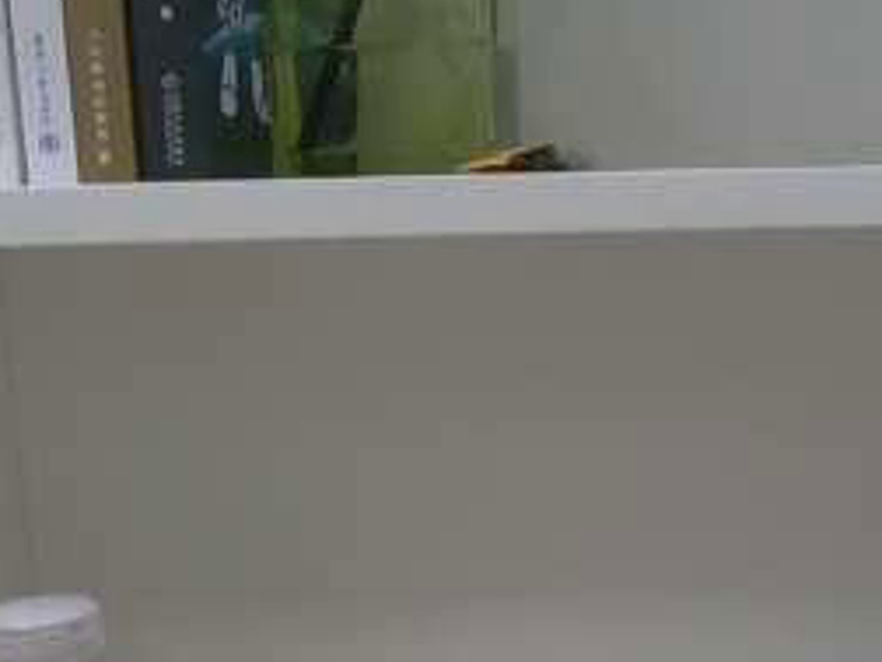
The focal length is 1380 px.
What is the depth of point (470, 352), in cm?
66.5
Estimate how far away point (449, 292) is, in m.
0.660
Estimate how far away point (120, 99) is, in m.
0.461
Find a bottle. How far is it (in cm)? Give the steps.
Position in the image: (393, 22)
Opposite edges: (274, 24), (508, 17)
Size in the image = sqrt((508 - 274)**2 + (24 - 17)**2) = 234 px
Actual size ~ 8.9 cm
Depth = focal length * actual size / size in the image = 1380 * 8.9 / 234 = 52.5 cm
